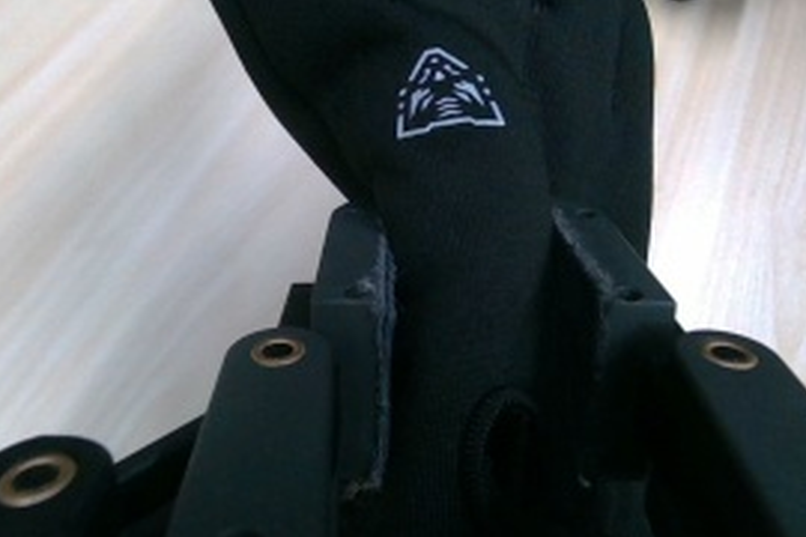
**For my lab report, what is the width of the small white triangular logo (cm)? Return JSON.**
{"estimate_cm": 1.4}

